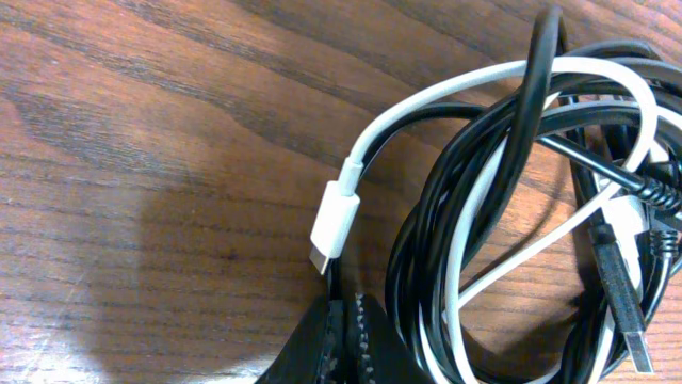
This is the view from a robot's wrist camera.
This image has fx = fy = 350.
### What's the camera depth reading for pixel (104,292)? I need it in cm.
8.1 cm

### Could you figure out which of pixel (514,292) and pixel (130,77) is farther away?
Pixel (514,292)

### What distance is pixel (144,155) from the camera at? I need it in cm.
8.1 cm

### What's the z-distance of pixel (162,294) from the camera? I need it in cm.
8.5 cm

### From pixel (255,164), how far is pixel (162,294)? I need it in cm.
3.9 cm

### What is the direct line distance between pixel (130,77) and pixel (104,292)? I need it in cm.
5.1 cm

### Can you tell how far pixel (23,58) is from the camera? I need it in cm.
7.2 cm

### Say the depth of pixel (255,164). I need it in cm.
8.8 cm

